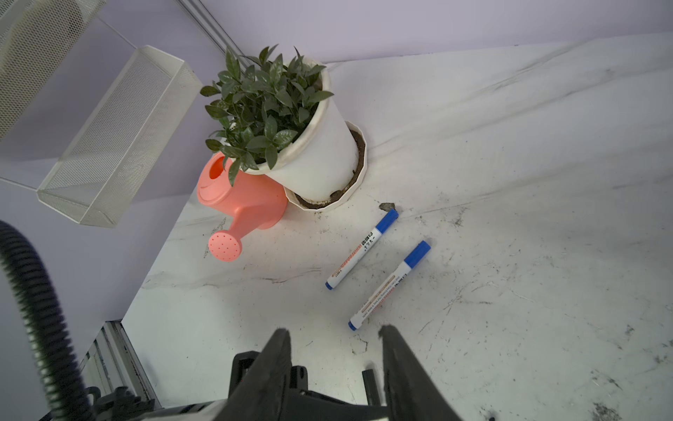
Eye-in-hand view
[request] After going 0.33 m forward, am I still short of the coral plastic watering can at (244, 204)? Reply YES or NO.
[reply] NO
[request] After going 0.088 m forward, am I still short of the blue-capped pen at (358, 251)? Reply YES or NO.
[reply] YES
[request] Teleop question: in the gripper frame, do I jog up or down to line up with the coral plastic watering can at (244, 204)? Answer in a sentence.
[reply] To aim directly at the coral plastic watering can at (244, 204), the end effector must shift, in its own frame, down.
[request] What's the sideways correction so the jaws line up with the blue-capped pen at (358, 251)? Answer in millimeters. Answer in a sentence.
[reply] The lateral move that lines the hand up with the blue-capped pen at (358, 251) is 34 mm right.
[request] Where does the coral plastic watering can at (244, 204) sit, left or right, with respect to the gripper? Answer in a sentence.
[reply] The side of the gripper that the coral plastic watering can at (244, 204) is on is the left.
